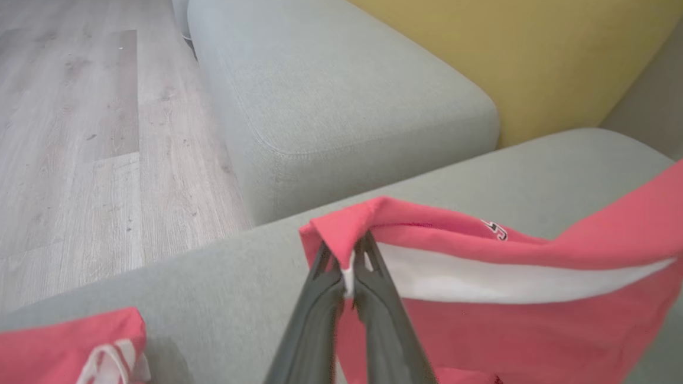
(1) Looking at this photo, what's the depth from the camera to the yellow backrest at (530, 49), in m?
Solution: 0.612 m.
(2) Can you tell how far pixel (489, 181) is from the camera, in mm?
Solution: 407 mm.
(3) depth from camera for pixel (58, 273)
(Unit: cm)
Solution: 65.1 cm.
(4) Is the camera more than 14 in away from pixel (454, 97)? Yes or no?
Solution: Yes.
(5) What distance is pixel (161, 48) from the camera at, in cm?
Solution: 154.4 cm.
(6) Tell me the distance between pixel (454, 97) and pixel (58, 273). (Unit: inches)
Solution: 38.9 in.
